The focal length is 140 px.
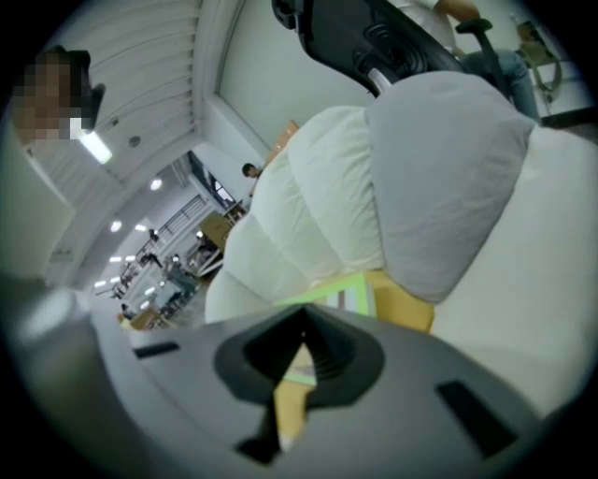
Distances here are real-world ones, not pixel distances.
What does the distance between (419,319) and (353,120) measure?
315mm

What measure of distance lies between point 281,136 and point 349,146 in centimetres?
134.0

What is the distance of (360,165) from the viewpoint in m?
0.192

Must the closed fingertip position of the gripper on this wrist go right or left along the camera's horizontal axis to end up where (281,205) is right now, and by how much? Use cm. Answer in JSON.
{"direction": "left", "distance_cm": 4.4}

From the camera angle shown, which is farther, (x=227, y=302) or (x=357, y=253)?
(x=227, y=302)

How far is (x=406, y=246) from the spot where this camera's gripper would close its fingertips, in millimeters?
157

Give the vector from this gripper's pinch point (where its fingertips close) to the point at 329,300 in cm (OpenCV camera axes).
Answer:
(4.8, 4.7, 9.9)

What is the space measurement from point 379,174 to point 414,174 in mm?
53

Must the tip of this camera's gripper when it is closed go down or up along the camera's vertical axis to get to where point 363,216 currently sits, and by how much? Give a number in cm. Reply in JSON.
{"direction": "up", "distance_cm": 8.5}

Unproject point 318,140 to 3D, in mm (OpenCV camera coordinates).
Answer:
(27, -175, 226)

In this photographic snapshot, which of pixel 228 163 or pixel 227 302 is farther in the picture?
pixel 228 163

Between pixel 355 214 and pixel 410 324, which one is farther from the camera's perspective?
pixel 355 214

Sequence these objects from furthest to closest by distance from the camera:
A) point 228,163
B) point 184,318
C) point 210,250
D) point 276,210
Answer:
point 210,250 > point 228,163 > point 184,318 > point 276,210

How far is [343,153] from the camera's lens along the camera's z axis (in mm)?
199

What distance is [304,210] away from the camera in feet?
0.996

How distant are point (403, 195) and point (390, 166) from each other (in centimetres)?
4.4

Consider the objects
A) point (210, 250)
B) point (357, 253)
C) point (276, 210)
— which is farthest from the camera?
point (210, 250)

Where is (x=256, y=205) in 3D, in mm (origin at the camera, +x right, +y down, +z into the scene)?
(-135, -90, 388)

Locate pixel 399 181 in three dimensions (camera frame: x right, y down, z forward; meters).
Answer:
(0.121, -0.070, 0.150)

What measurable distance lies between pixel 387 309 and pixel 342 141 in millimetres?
270

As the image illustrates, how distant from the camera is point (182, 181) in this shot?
515.1cm

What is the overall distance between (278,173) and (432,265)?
0.347 metres

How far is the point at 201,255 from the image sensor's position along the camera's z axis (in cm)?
347.0

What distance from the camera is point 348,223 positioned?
0.234m

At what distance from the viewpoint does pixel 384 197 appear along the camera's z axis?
0.178m

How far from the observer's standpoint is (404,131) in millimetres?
128

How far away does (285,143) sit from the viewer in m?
1.235
